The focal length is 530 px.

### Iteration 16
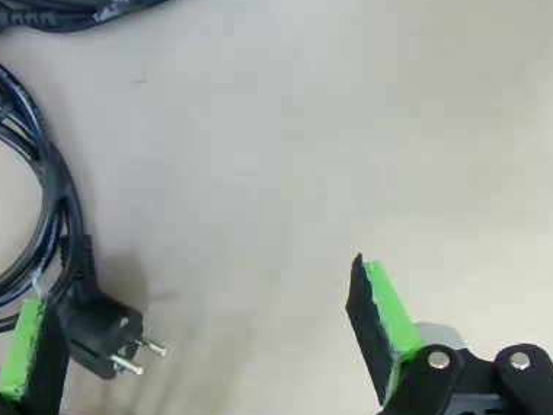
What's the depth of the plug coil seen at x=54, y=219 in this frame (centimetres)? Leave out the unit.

21.6

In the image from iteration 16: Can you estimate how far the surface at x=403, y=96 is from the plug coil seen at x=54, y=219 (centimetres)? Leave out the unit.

16.4

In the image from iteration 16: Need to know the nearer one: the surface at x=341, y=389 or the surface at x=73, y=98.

surface at x=73, y=98


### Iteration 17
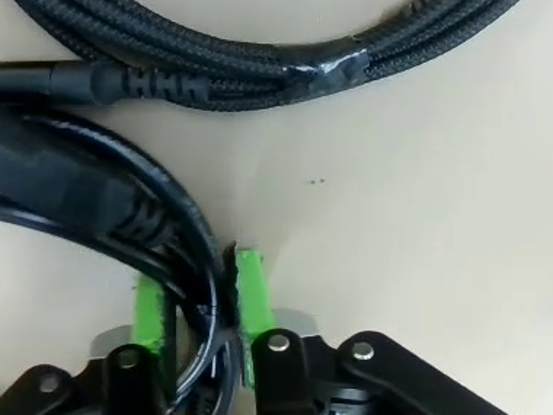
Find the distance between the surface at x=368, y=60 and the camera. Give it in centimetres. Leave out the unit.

11.9

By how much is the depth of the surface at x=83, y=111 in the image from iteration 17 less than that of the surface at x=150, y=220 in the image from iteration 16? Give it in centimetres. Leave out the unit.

11.3

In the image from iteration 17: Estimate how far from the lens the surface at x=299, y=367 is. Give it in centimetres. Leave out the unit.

10.6


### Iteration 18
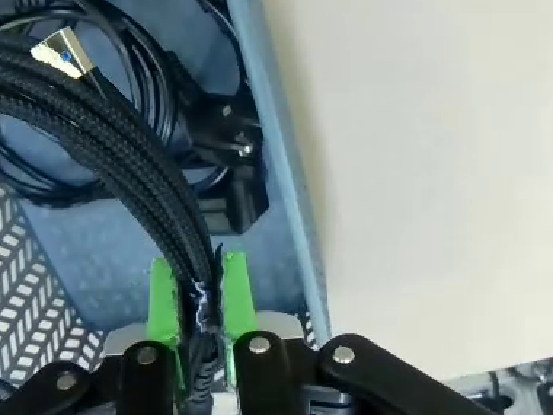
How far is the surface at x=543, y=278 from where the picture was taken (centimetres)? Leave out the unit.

37.4

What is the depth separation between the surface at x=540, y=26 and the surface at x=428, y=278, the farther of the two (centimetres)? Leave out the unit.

10.3

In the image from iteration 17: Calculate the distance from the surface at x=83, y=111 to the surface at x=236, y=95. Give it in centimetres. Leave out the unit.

4.0

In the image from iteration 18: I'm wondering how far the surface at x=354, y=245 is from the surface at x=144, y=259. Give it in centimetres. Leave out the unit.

14.9


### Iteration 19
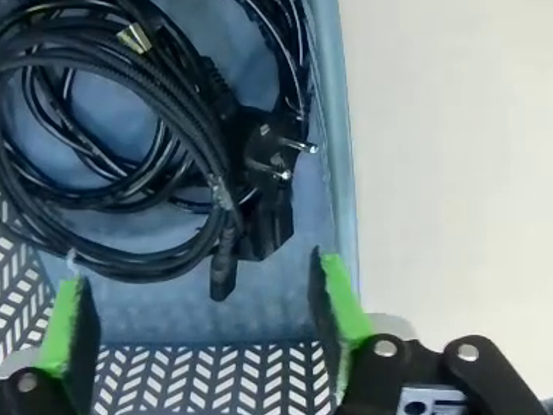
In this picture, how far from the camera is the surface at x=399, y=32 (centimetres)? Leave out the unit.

26.0

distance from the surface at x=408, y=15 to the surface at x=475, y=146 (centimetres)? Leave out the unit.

8.7

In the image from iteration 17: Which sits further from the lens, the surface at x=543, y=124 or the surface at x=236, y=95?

surface at x=543, y=124

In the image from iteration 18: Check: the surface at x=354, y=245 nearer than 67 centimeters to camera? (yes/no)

Yes

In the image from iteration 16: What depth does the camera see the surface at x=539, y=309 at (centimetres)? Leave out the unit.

29.4

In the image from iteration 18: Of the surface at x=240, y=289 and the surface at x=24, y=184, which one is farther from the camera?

surface at x=24, y=184

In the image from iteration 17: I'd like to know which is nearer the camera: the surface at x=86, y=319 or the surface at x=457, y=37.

surface at x=457, y=37

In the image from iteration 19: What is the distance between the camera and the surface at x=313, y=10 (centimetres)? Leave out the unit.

14.0

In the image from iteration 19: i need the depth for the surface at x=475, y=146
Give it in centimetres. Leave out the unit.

29.1

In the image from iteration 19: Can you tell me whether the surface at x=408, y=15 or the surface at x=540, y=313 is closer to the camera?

surface at x=408, y=15

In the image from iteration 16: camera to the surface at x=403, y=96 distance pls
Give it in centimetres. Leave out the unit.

22.9

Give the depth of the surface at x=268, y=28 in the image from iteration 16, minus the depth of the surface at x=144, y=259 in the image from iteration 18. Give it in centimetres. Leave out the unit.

-16.4

